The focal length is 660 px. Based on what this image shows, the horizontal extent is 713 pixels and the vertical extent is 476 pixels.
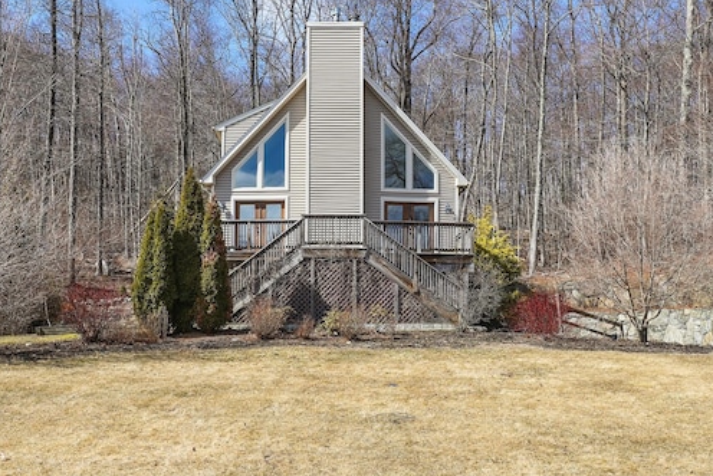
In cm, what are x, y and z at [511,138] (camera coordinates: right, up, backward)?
(928, 598, -3975)

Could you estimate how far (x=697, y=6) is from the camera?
92.1 feet

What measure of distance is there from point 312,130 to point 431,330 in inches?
288

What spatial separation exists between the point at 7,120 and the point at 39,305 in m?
5.68

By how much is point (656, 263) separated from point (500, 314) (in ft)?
18.7

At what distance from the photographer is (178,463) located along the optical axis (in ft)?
18.7

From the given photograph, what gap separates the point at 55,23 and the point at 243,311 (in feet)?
49.5

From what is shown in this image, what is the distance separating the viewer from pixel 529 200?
3900 centimetres

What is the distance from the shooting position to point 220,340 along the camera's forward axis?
43.2 ft

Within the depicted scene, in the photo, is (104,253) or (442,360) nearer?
(442,360)

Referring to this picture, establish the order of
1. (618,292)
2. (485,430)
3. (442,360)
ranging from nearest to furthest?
(485,430) < (442,360) < (618,292)

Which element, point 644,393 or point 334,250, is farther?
point 334,250

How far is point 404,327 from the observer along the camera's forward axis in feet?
51.6

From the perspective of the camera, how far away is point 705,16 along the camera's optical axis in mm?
27532

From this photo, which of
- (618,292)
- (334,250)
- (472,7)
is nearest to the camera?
(618,292)

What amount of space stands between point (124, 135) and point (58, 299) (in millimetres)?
22911

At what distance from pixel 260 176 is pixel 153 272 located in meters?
7.28

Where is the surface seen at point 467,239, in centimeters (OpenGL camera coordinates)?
(309, -3, -1847)

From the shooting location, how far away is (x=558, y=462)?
19.5ft

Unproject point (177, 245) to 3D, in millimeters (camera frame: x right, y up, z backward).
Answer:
(-3848, -153, -14002)

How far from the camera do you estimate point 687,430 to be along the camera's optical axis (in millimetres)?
7076

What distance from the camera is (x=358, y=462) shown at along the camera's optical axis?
584 cm

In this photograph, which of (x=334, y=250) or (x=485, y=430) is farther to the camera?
(x=334, y=250)
